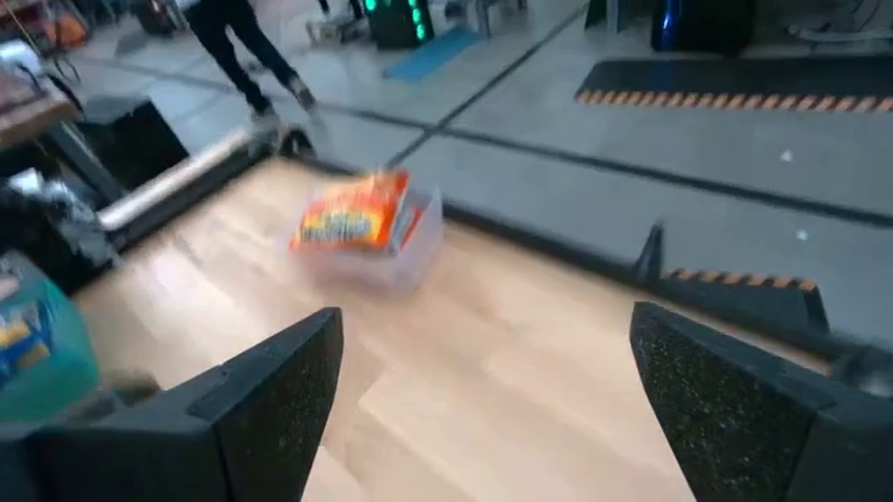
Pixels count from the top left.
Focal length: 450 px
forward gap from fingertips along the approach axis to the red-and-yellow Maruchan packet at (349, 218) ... 0.390 m.
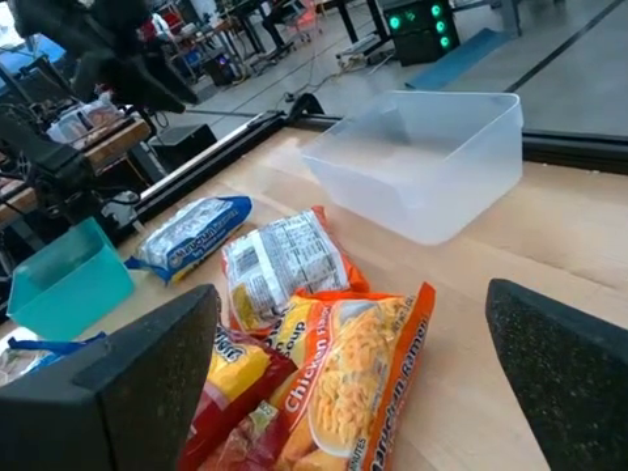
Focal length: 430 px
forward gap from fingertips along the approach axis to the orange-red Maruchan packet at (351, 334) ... 0.107 m.
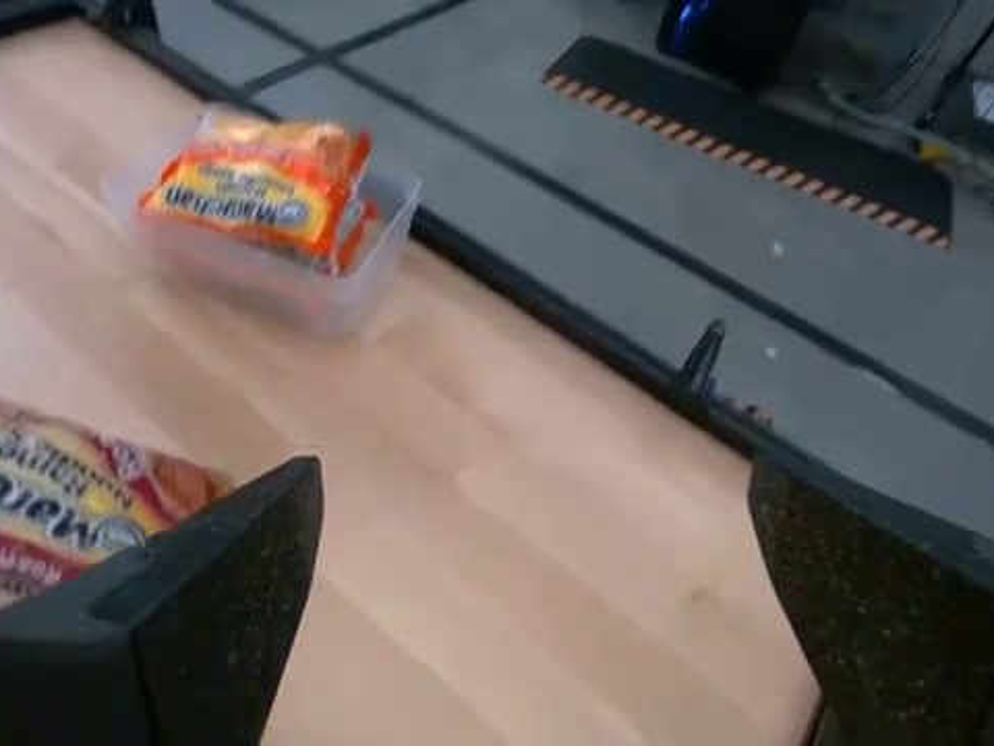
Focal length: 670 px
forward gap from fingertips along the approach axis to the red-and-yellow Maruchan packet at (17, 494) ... 0.095 m.
